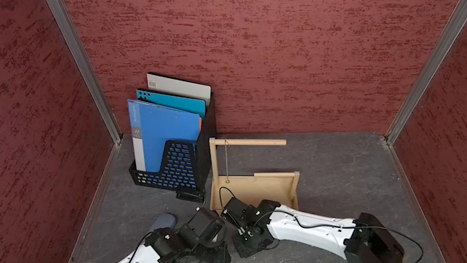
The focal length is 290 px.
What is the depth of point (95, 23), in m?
0.899
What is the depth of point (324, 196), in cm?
104.9
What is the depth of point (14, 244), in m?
0.708
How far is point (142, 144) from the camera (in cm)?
96.9
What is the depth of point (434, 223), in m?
0.998
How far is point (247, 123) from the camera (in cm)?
122.2
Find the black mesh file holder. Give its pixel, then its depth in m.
(187, 168), 0.942 m
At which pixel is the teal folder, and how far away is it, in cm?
(176, 102), 91.9 cm
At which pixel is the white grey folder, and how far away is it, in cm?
(167, 85), 99.8 cm
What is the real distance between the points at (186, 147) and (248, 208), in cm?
28.7
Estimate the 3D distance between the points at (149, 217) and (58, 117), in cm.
42.4
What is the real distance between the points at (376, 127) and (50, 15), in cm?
124.5
